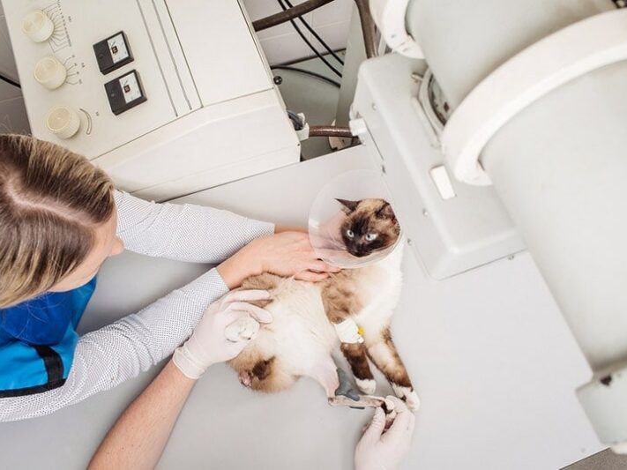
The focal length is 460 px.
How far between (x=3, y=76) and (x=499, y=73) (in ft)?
5.18

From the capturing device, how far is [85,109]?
97 centimetres

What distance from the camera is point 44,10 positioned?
1037 mm

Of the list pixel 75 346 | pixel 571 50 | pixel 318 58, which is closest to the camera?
pixel 571 50

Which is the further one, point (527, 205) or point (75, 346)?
point (75, 346)

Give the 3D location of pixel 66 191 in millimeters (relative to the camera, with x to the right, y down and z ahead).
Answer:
(-378, -66, 713)

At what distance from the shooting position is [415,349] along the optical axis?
973mm

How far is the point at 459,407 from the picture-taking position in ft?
3.04

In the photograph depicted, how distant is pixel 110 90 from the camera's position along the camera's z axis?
3.13 ft

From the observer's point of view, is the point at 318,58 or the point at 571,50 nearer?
the point at 571,50

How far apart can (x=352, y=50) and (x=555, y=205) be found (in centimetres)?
101

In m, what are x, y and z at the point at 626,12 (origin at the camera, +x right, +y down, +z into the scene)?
(0.22, -0.16, 0.32)

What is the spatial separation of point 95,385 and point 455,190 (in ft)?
2.47

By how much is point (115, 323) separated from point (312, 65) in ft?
4.46

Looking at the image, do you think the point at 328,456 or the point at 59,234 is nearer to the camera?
the point at 59,234

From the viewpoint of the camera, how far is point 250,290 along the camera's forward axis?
38.7 inches

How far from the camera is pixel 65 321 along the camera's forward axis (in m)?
0.90

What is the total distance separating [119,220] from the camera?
0.94 meters

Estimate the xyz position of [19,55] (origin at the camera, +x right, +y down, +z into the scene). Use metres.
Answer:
(-0.65, -0.40, 1.04)

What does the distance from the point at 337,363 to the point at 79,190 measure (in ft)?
2.00

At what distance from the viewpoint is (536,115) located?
0.33m

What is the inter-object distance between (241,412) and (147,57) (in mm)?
754

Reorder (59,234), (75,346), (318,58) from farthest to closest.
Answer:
(318,58), (75,346), (59,234)
